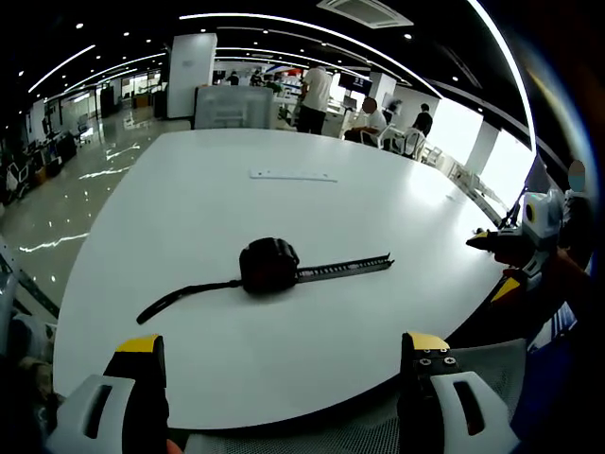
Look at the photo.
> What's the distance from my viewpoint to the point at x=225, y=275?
31.4 cm
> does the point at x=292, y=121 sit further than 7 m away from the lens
no
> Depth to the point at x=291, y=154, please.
74.8 cm
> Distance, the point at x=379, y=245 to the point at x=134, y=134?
478.8 cm
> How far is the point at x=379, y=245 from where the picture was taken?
44.7 cm
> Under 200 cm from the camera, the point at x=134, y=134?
no
